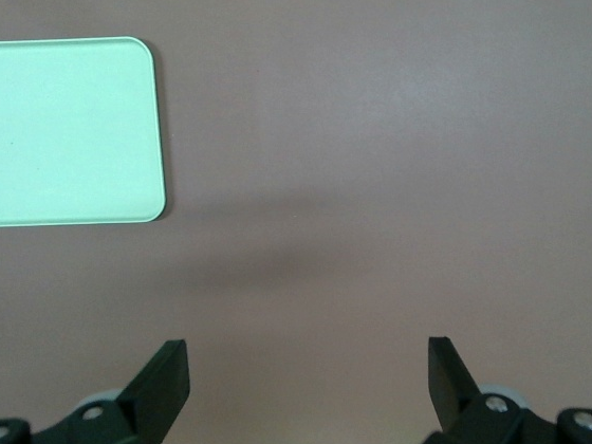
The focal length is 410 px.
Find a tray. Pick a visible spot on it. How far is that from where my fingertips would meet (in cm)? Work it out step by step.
Where the fingertips would meet: at (308, 344), depth ~ 16.4 cm
Tray: at (77, 146), depth ~ 59.7 cm
Ahead = object depth - fingertip depth = 59.7 - 16.4 = 43.3 cm
Right of the fingertips ~ -36.9 cm
Down from the fingertips ~ -13.2 cm
Straight-line distance = sqrt(ahead**2 + right**2 + down**2) = sqrt(43.3**2 + (-36.9)**2 + (-13.2)**2) = 58.4 cm
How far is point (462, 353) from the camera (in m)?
0.632
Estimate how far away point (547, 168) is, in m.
0.592
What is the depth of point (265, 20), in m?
0.572
